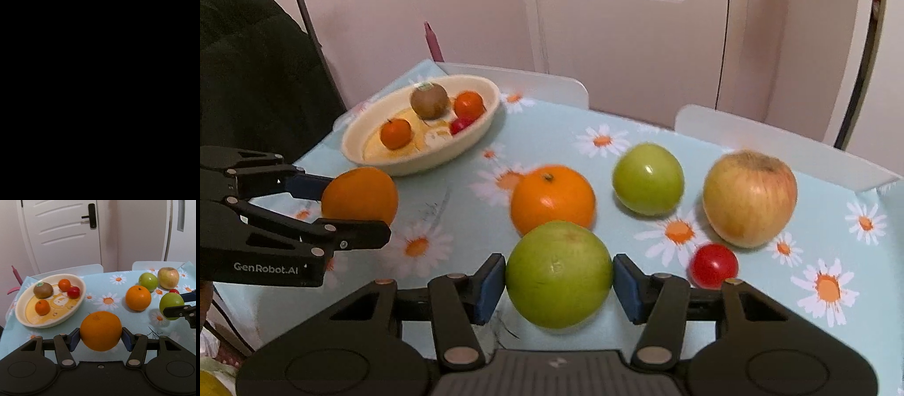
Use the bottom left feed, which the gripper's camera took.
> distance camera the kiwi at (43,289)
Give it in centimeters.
28.7
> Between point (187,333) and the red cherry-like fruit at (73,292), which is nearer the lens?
point (187,333)
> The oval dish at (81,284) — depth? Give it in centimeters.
29.4
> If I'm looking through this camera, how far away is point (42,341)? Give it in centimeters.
8.7
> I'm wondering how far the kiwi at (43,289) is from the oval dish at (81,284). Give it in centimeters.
10.9
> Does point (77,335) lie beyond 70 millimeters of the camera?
yes
